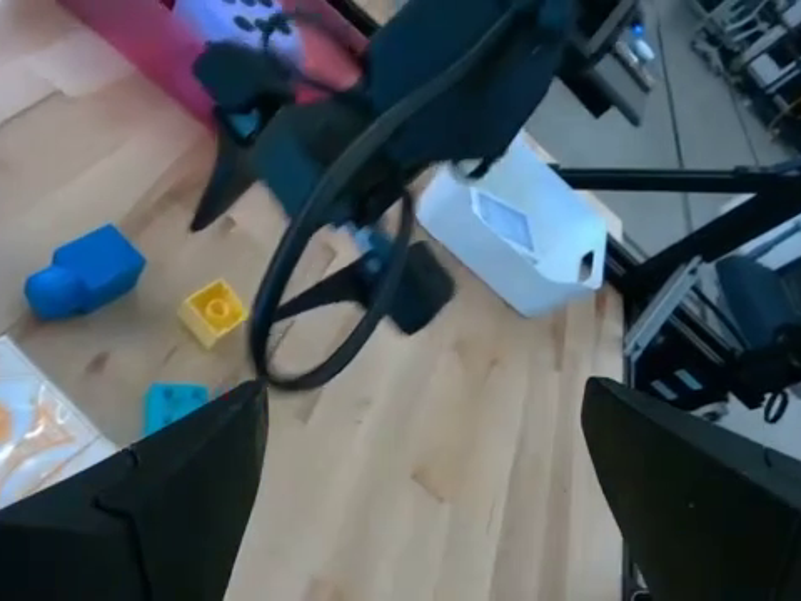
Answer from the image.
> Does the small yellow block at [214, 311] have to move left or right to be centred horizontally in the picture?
Right.
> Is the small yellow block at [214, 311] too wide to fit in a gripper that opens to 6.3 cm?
No.
